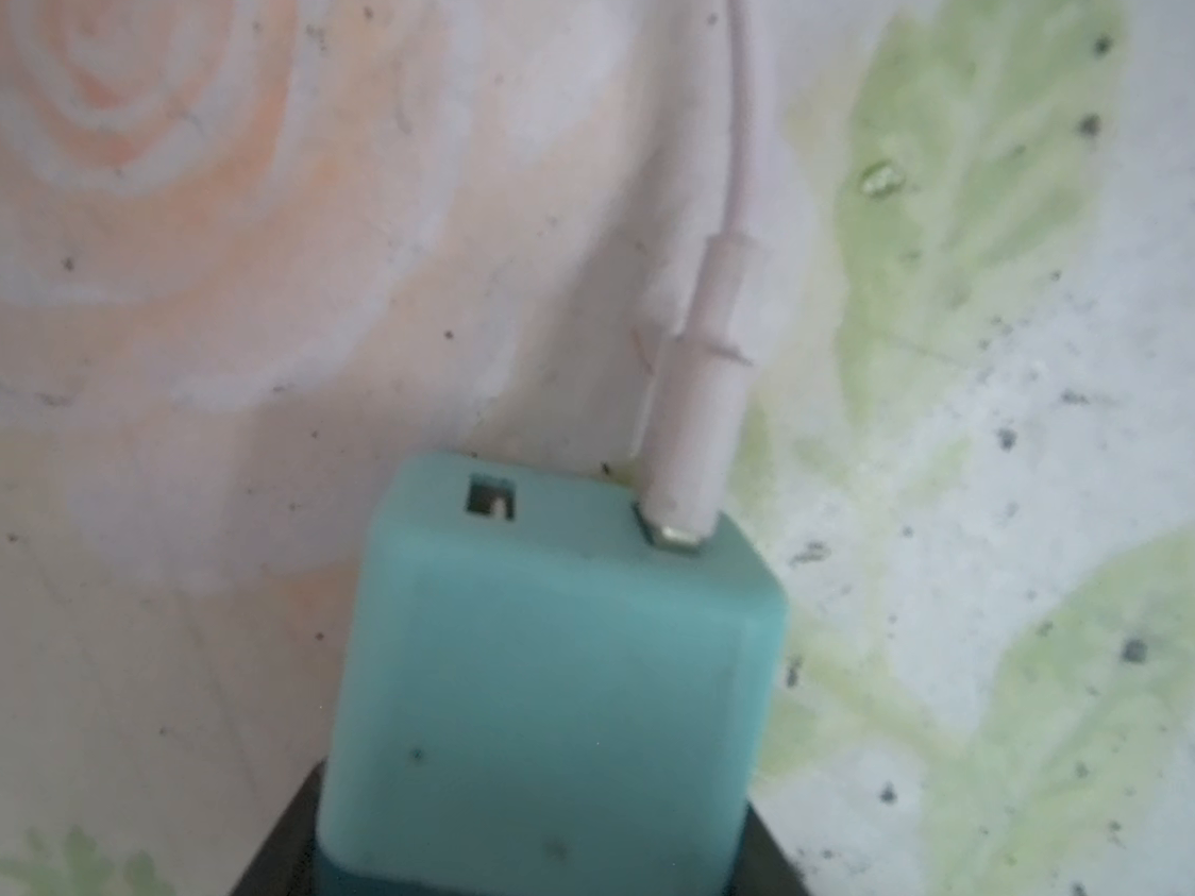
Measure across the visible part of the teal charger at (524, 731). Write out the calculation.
Actual size: about 3.9 cm
Edges: (339, 699), (751, 772)
Apparent size = sqrt((751 - 339)^2 + (772 - 699)^2) = 418 px
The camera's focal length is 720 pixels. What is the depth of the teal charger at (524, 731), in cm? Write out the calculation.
Depth = focal length * actual size / apparent size = 720 * 3.9 / 418 = 6.7 cm
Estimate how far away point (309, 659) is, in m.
0.09
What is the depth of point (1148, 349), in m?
0.08
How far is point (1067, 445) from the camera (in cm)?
8.6
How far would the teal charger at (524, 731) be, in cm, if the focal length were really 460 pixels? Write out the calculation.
Depth = focal length * actual size / apparent size = 460 * 3.9 / 418 = 4.3 cm
